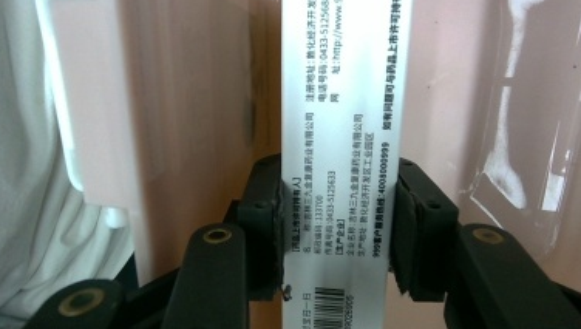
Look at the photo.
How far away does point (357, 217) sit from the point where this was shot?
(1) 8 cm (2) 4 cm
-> 1
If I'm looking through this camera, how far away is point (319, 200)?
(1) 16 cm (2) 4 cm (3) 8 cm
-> 3
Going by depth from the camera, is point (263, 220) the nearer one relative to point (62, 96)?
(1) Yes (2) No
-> 2
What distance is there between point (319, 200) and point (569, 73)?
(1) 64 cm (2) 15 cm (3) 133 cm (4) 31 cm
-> 2
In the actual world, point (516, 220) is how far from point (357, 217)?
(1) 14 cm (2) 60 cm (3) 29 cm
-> 1
